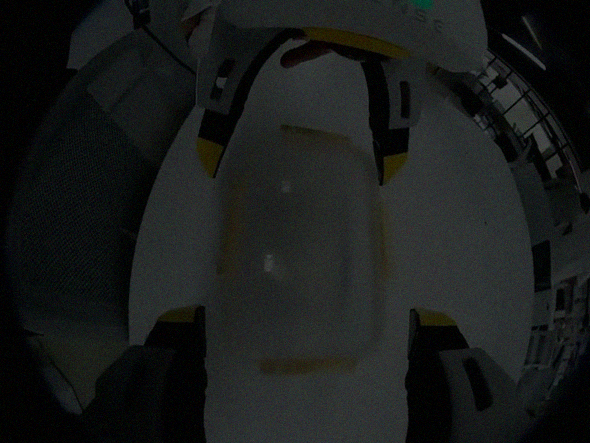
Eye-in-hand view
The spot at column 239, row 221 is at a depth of 19.2cm.
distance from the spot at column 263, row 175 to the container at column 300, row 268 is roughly 10.9cm
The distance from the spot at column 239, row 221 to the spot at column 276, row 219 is 3.8cm.
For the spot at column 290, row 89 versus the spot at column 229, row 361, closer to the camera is the spot at column 229, row 361.
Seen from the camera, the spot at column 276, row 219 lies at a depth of 20.0cm.
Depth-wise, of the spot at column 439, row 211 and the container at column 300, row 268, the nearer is the container at column 300, row 268.
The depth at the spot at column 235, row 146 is 21.8cm.
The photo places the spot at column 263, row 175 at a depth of 21.2cm.
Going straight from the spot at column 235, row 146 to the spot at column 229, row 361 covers 24.1cm.
